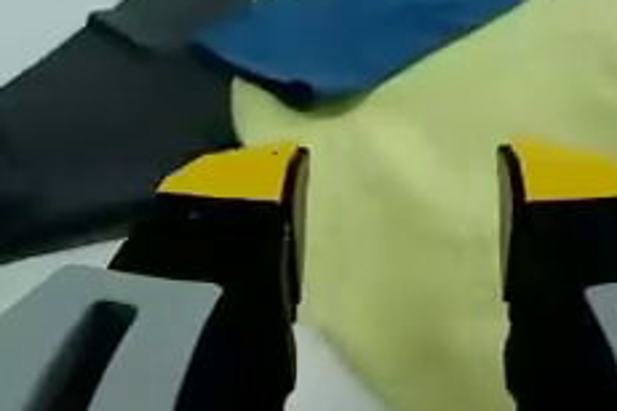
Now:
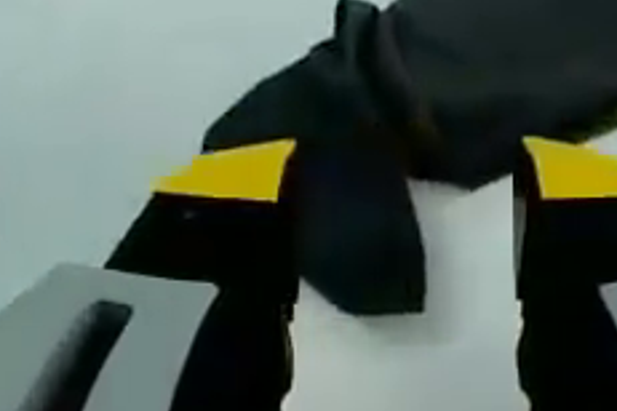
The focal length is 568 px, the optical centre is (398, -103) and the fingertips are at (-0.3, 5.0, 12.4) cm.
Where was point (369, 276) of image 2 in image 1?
out of view
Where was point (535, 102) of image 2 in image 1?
[50, 202]
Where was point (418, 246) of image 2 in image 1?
out of view
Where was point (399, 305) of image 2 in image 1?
out of view
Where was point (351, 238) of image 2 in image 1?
out of view
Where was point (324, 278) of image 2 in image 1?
out of view
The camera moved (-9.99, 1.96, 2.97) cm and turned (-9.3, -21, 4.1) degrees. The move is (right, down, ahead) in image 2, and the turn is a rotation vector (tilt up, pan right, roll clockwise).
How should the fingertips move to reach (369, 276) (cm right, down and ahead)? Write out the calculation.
Match in image 1: out of view, so can't triangulate
Depth by eye ≈ 13.8 cm
Right of the camera ≈ -0.8 cm
Down from the camera ≈ 11.0 cm
Offset = (right, down, depth) - fingertips = (-0.8, 11.0, 13.8) - (-0.3, 5.0, 12.4) = (-0.5, 6.0, 1.4) cm
Between the fingers? no
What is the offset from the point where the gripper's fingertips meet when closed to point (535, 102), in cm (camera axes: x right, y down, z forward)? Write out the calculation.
Match in image 1: (50, 202)
Lens distortion: too large to triangulate
Depth by eye ≈ 18.4 cm
Right of the camera ≈ 4.8 cm
Down from the camera ≈ 7.1 cm
Offset = (right, down, depth) - fingertips = (4.8, 7.1, 18.4) - (-0.3, 5.0, 12.4) = (5.1, 2.1, 6.0) cm
Between the fingers? no
